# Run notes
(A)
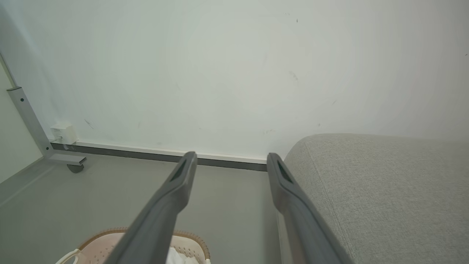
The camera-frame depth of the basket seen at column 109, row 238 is 41.8 cm.
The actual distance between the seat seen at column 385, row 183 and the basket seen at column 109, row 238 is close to 58.5 cm.
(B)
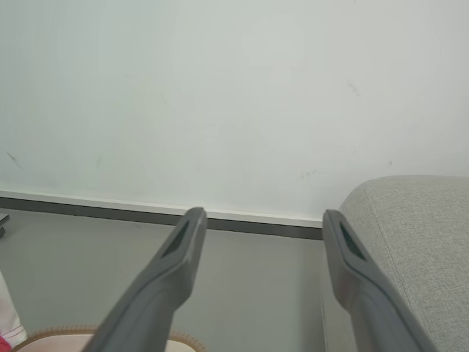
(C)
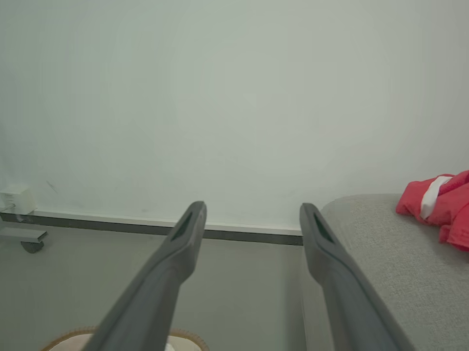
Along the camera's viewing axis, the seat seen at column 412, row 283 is 25.0 cm out.
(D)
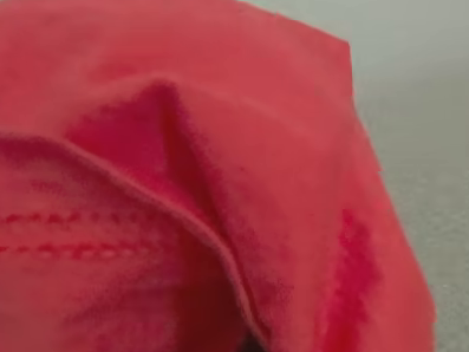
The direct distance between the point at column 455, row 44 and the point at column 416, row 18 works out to 8.2 cm.
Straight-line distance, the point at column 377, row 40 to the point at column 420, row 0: 6.5 cm.
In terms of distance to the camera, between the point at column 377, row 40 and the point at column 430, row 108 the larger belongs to the point at column 377, row 40.
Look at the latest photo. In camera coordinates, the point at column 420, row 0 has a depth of 67.1 cm.
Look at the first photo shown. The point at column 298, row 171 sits 39.5 cm from the camera.
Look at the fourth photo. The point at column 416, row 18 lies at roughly 68.5 cm from the camera.
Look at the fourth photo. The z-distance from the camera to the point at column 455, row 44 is 73.0 cm.
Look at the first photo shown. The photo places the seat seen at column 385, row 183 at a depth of 28.0 cm.
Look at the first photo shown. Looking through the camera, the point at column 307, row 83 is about 62.1 cm away.
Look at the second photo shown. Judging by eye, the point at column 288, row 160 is 74.3 cm from the camera.
